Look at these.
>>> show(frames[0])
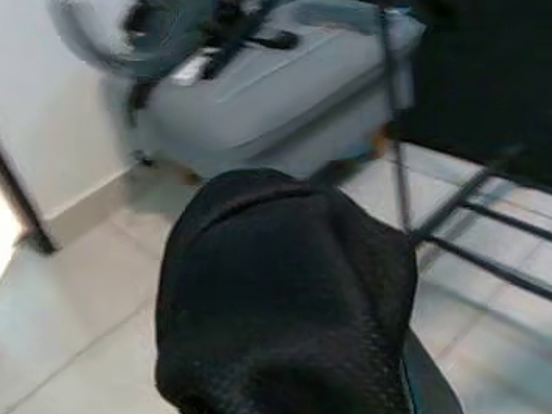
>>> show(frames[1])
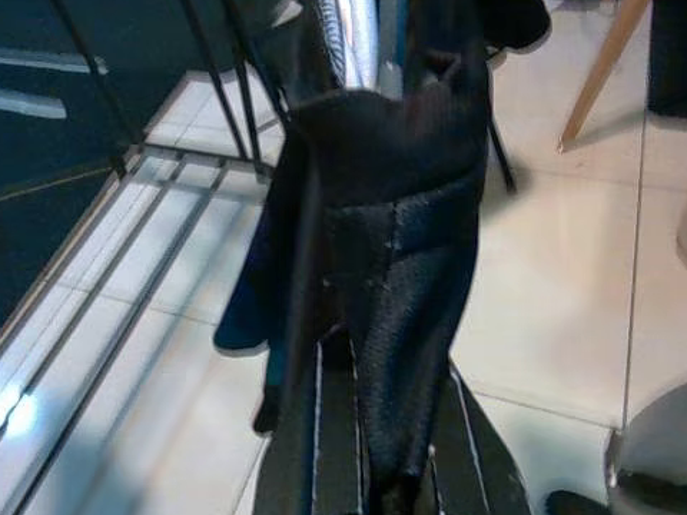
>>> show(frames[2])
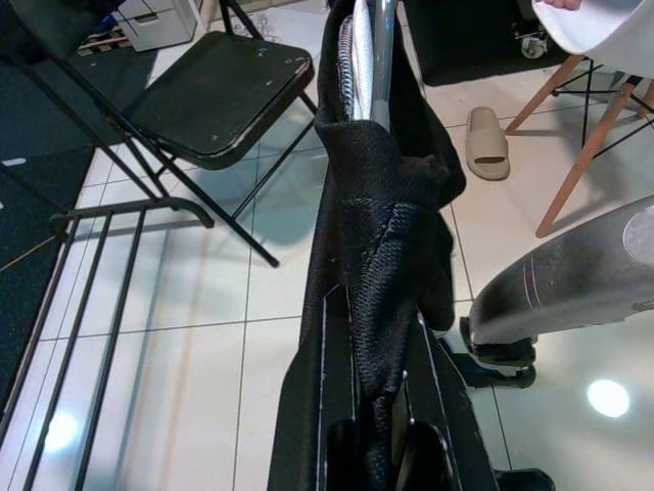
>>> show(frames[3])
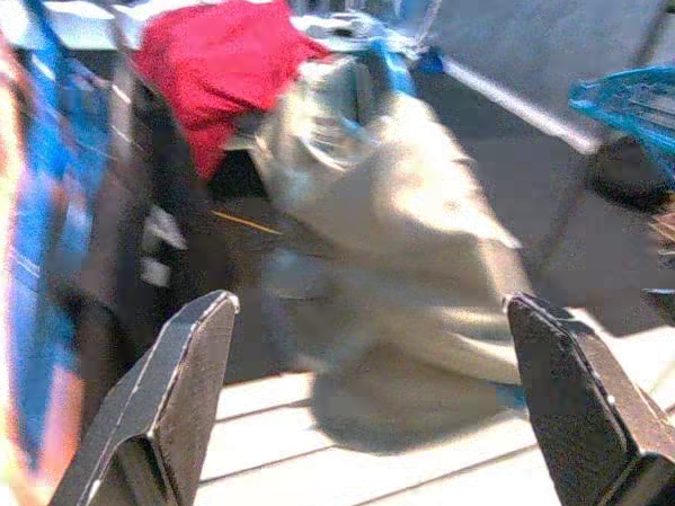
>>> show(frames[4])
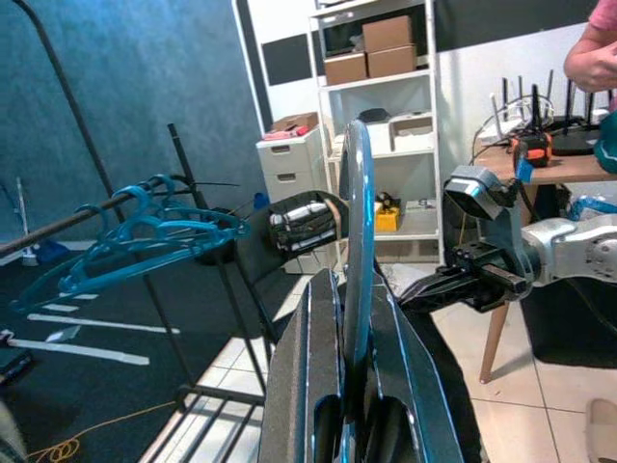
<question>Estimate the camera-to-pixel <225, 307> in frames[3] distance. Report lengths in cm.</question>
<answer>10.2</answer>
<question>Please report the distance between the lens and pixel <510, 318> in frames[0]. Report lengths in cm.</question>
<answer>102.4</answer>
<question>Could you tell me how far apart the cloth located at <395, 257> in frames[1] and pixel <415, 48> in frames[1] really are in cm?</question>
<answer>4.5</answer>
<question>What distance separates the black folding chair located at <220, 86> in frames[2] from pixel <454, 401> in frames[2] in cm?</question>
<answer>96.7</answer>
